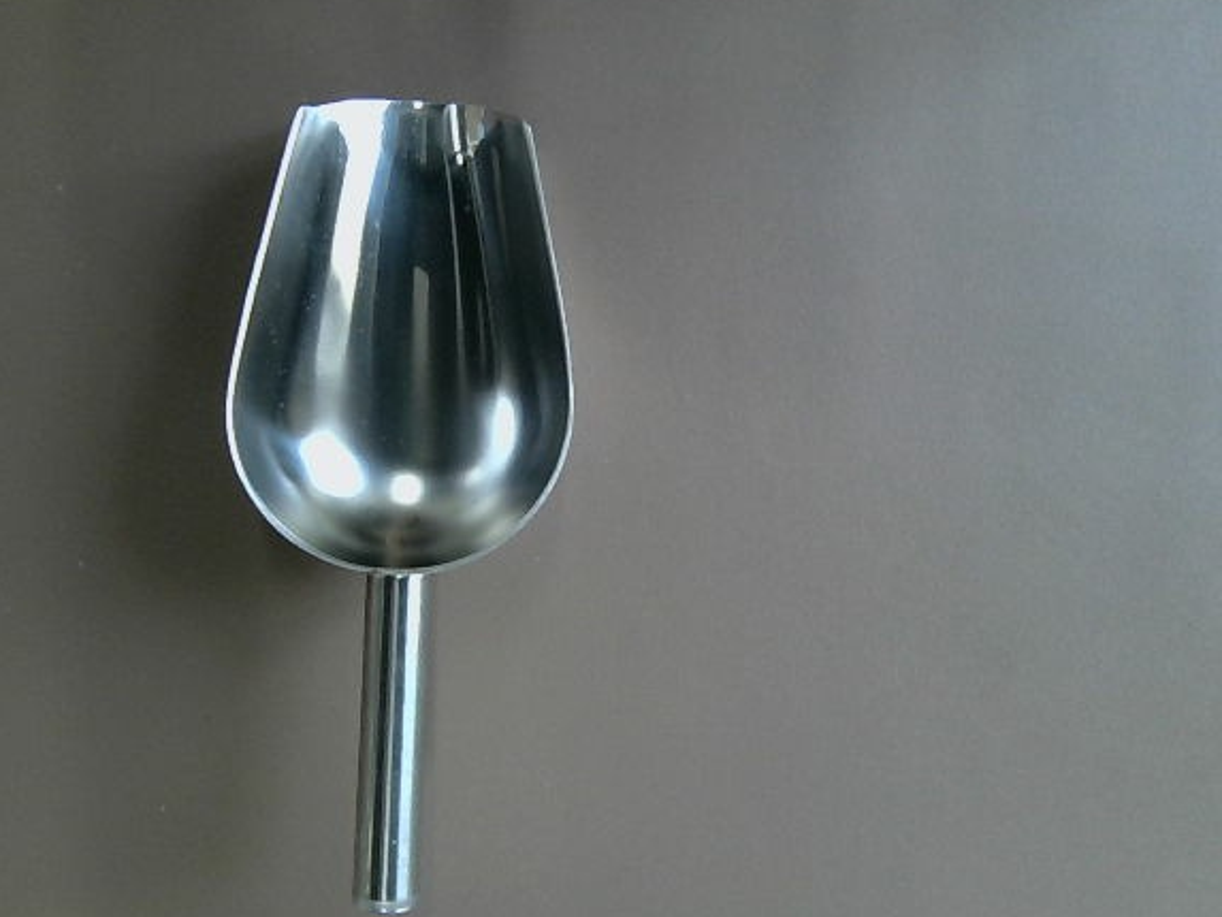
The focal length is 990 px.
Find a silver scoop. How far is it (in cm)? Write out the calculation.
Location: (399, 391)
Edge pixels: (237, 471), (520, 527)
Apparent size = √((520 − 237)² + (527 − 471)²) = 288 px
True size ≈ 7.9 cm
Distance from the camera = focal length × true size / apparent size = 990 × 7.9 / 288 = 27.2 cm
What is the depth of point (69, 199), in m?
0.307
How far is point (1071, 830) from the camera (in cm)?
33.9
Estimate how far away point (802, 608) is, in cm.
32.8
